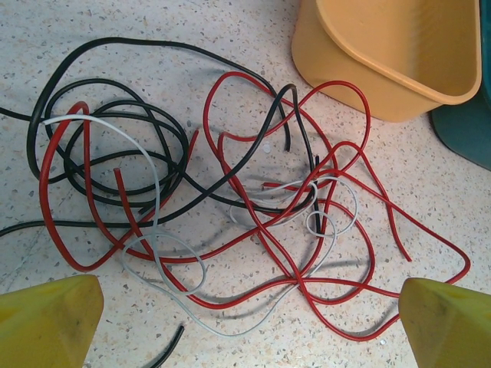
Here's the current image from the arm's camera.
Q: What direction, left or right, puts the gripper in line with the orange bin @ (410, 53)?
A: right
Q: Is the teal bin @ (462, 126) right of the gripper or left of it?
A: right
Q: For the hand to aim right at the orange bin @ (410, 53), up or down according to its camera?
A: up
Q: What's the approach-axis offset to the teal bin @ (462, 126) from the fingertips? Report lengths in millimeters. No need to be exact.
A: 207
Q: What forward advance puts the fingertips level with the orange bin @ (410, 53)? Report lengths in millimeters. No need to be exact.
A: 291
